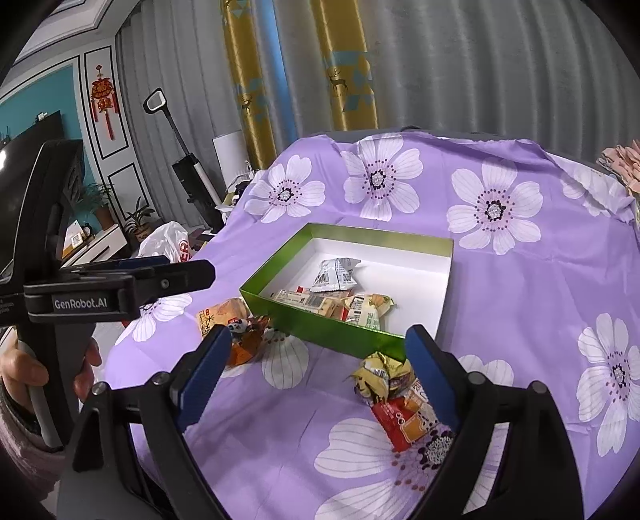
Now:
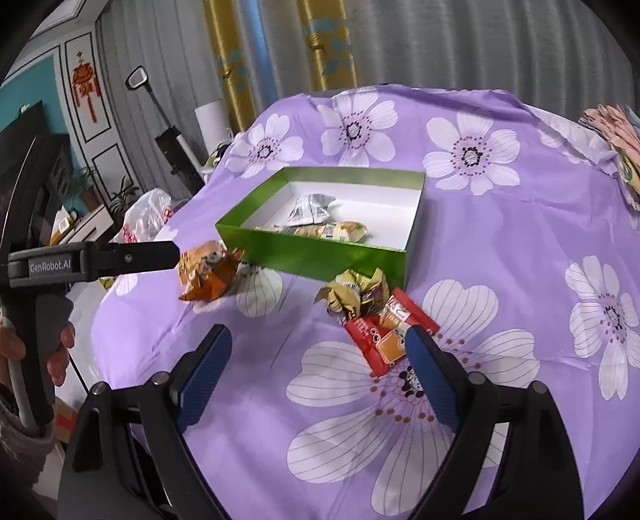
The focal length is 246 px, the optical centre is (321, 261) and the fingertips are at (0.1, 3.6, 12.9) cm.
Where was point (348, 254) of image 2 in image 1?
[377, 337]
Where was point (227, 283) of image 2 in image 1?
[252, 353]
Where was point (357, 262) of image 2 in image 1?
[385, 344]
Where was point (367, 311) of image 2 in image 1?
[394, 395]
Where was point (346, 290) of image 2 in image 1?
[376, 379]
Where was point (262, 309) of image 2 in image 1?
[289, 381]
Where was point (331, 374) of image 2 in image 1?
[357, 449]
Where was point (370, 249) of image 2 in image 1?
[399, 336]
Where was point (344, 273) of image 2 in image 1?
[373, 356]
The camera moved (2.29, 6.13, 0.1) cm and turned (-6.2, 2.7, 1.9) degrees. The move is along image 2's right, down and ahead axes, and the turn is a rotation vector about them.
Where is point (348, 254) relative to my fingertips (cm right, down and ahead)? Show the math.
Match in image 1: (377, 337)
Lens distortion: too large to triangulate
Depth by eye: about 25.4 cm
Right of the camera = (x - centre x) * depth / focal length = (348 - 321) * 25.4 / 246 = 2.8 cm
Down from the camera = (y - centre y) * depth / focal length = (254 - 261) * 25.4 / 246 = -0.7 cm
From the fingertips = (right, down, depth) - fingertips = (2.8, -0.7, 25.4) - (0.1, 3.6, 12.9) = (2.7, -4.3, 12.5) cm
Between the fingers? no
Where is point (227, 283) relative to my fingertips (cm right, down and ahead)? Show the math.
Match in image 1: (252, 353)
Lens distortion: too large to triangulate
Depth by eye: about 30.1 cm
Right of the camera: about -12.2 cm
Down from the camera: about 2.8 cm
From the fingertips = (right, down, depth) - fingertips = (-12.2, 2.8, 30.1) - (0.1, 3.6, 12.9) = (-12.3, -0.8, 17.2) cm
Between the fingers? no
